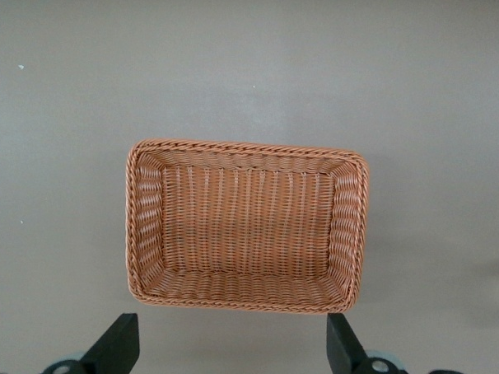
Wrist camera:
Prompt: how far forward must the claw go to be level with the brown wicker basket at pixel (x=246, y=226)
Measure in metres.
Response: 0.353 metres forward.

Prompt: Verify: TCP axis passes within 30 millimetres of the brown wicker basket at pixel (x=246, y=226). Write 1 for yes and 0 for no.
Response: 1

